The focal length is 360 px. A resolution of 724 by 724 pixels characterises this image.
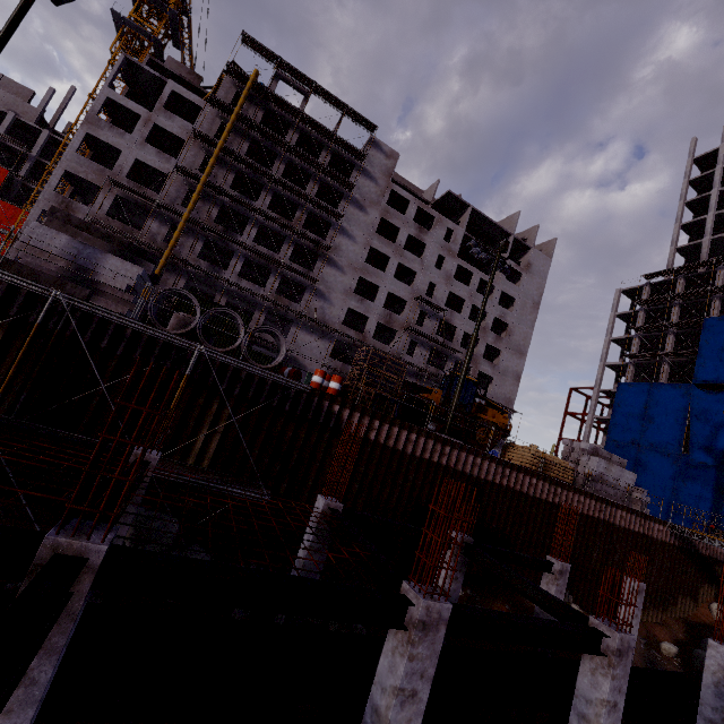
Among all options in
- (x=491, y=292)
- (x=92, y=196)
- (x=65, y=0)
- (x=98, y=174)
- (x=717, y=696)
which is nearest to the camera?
(x=717, y=696)

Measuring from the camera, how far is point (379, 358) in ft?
56.0

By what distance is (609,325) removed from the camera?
2120 inches

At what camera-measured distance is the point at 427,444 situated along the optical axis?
55.5 feet

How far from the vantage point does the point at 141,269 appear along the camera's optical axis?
607 inches

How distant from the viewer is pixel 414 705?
18.0ft

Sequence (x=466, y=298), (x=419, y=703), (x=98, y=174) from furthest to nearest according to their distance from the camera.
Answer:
(x=466, y=298) → (x=98, y=174) → (x=419, y=703)

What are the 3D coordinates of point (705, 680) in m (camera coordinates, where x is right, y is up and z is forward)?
(9.00, -8.34, 9.48)

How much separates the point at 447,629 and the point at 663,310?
5768 cm

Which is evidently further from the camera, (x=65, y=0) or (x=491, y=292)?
(x=491, y=292)

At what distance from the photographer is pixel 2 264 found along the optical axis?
12117 mm

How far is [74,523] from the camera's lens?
14.1ft

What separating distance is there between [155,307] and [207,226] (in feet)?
78.6

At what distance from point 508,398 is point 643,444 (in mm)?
15508

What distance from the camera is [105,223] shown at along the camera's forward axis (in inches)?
1214

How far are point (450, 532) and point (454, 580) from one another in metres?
7.45

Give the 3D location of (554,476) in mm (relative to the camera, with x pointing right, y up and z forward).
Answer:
(11389, -6780, 21375)

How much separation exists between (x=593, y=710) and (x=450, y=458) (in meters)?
10.4

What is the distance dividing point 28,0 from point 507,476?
26818 millimetres

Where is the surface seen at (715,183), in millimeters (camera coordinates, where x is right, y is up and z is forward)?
(50842, 25625, 52062)

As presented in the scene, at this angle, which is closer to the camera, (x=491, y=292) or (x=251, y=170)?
(x=251, y=170)

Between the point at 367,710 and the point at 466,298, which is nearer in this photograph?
the point at 367,710

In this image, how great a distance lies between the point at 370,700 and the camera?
19.0ft
